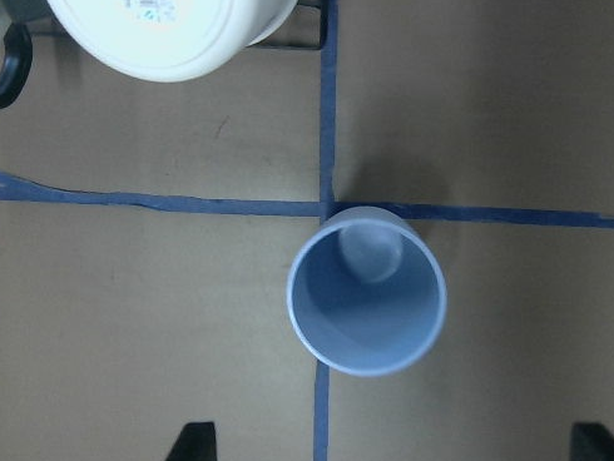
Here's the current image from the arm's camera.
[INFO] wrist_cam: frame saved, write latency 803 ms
How far does the spot at pixel (x=541, y=113) lie from the point of view of this shot? Round it.
Answer:
roughly 14in
The light blue plastic cup at pixel (x=366, y=305) is how far from the spot at pixel (x=541, y=113)? Round it.
Answer:
roughly 6in
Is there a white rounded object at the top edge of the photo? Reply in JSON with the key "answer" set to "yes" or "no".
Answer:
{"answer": "yes"}
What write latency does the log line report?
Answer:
803 ms
Is the spot at pixel (x=263, y=199) or the spot at pixel (x=407, y=343) the nearer one?
Answer:
the spot at pixel (x=407, y=343)
What's the distance to the light blue plastic cup at pixel (x=366, y=305) from the camera position? Round it.
Answer:
roughly 14in
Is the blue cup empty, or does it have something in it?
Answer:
Empty
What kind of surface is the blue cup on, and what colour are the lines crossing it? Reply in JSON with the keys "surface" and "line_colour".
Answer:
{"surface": "flat brownish-grey surface", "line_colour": "blue"}
